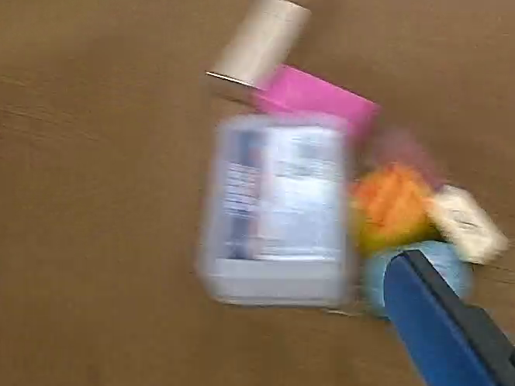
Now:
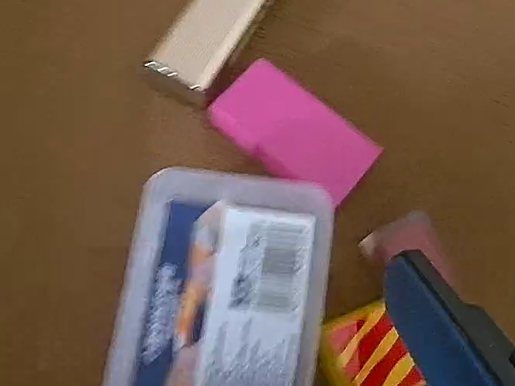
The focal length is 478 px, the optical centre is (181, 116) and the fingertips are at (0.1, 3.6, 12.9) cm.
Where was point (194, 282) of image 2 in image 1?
[256, 170]
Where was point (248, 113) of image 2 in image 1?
[283, 93]
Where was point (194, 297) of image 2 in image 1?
[257, 178]
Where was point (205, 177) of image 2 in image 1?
[258, 118]
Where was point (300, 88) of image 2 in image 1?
[318, 79]
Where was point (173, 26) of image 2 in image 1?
[224, 53]
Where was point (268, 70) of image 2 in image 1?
[294, 71]
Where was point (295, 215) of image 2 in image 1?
[320, 128]
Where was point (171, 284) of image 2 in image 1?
[240, 173]
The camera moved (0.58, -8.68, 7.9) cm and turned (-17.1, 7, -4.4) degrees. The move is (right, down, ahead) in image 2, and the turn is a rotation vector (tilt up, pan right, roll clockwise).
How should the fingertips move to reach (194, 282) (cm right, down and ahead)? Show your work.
Match in image 1: (256, 170)
Lens distortion: small
Without the rotation = (256, 170) rotated by (17.1, -7, 4.4) degrees = (198, 30)
Shift in y = 30 - 282 = -252 px
Pixels from centre = 30 - 116 = -86 px
Depth = (focal length * move down - pixels from centre * move ahead) / shift = (478 * (-8.68) - (-86) * 7.9) / (-252) = (-4149.04 - (-679.4)) / (-252) = -3469.64 / (-252) = 13.8 cm
Right of the camera: about 0.4 cm
Down from the camera: about 5.0 cm
From the fingertips = (right, down, depth) - fingertips = (0.4, 5.0, 13.8) - (0.1, 3.6, 12.9) = (0.3, 1.4, 0.9) cm
Between the fingers? maybe
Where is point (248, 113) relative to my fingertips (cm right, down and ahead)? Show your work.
Match in image 1: (283, 93)
Lens distortion: small
Without the rotation = (283, 93) rotated by (17.1, -7, 4.4) degrees = (234, -49)
Shift in y = -49 - 113 = -162 px
Pixels from centre = -49 - 116 = -165 px
Depth = (focal length * move down - pixels from centre * move ahead) / shift = (478 * (-8.68) - (-165) * 7.9) / (-162) = (-4149.04 - (-1303.5)) / (-162) = -2845.54 / (-162) = 17.6 cm
Right of the camera = (x - centre x) * depth / focal length = (248 - 181) * 17.6 / 478 = 2.5 cm
Down from the camera = (y - centre y) * depth / focal length = (113 - 116) * 17.6 / 478 = -0.1 cm
From the fingertips = (right, down, depth) - fingertips = (2.5, -0.1, 17.6) - (0.1, 3.6, 12.9) = (2.4, -3.7, 4.7) cm
Between the fingers? no
